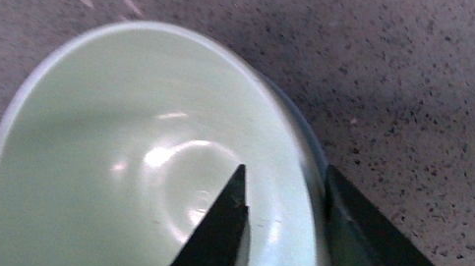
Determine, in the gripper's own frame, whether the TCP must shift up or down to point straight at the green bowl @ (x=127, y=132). Down
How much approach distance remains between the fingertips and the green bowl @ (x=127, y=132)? 5.5 centimetres
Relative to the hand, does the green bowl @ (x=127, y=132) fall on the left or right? Left
